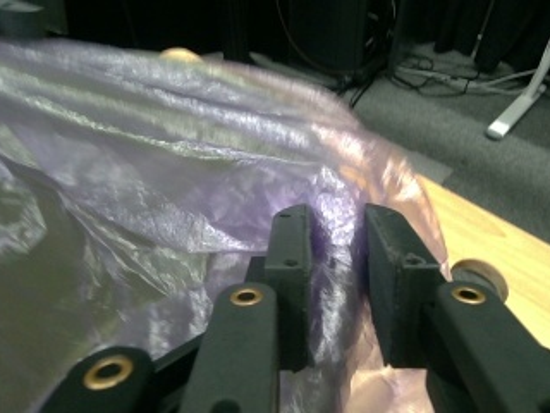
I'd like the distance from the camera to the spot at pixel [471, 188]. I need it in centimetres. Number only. 126.9
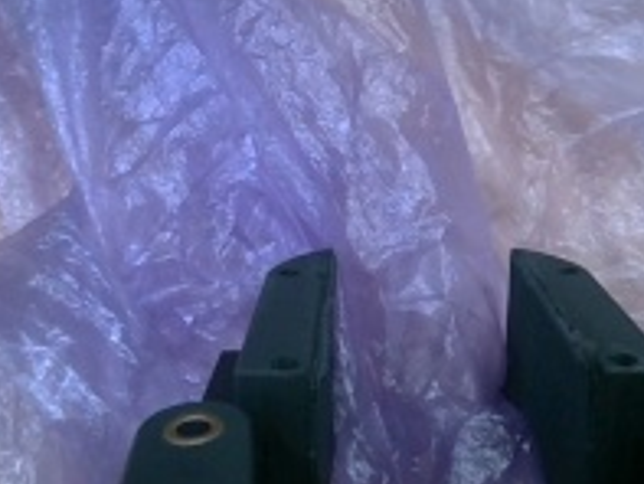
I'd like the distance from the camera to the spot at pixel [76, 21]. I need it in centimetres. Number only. 14.2
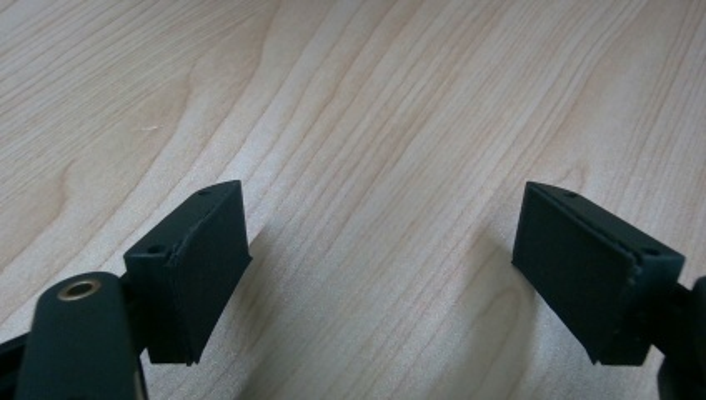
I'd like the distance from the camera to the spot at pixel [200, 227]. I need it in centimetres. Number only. 7.1
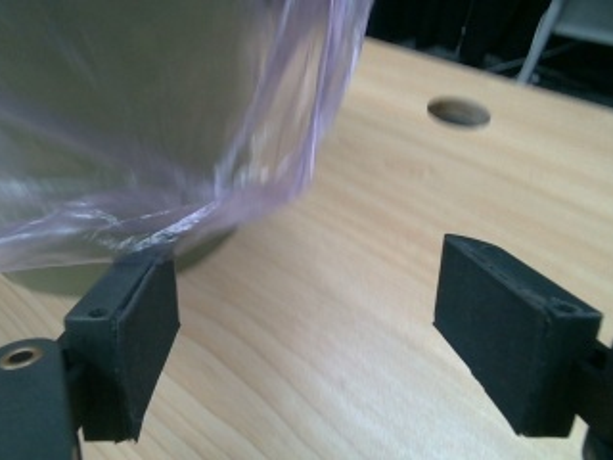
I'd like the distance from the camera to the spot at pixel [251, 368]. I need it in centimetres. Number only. 18.1
